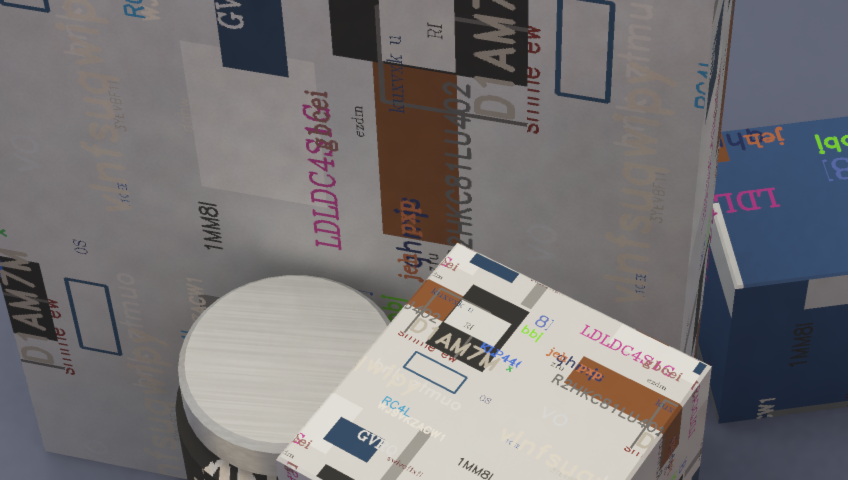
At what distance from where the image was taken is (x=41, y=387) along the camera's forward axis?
73.2 centimetres

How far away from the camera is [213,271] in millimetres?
661

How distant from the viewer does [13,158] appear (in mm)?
644

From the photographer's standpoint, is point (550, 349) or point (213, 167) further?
point (213, 167)

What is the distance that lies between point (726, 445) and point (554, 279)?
0.515 ft

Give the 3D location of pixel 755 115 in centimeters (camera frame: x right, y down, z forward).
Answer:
(12.4, -4.6, 85.2)

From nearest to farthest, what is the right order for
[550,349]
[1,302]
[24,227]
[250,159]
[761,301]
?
[550,349]
[250,159]
[24,227]
[761,301]
[1,302]

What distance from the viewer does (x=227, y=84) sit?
0.60m

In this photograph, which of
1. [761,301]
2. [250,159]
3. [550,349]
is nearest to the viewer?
[550,349]

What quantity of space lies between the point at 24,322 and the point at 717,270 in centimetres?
21.9

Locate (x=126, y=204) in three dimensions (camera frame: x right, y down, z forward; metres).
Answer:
(-0.084, -0.010, 0.647)

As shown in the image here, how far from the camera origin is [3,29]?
23.74 inches

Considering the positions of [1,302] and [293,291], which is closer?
[293,291]

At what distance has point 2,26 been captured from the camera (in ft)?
1.98

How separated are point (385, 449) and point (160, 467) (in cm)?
25.6

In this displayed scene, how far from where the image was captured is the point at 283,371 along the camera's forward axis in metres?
0.62

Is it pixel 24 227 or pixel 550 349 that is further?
pixel 24 227

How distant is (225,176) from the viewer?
0.63m

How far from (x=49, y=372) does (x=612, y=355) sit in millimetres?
258

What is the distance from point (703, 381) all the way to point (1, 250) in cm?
24.8

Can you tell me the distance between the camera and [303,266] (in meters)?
0.65

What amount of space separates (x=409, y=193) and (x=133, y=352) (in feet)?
0.44

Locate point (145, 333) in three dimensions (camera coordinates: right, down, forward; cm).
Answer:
(-8.5, 2.8, 69.4)
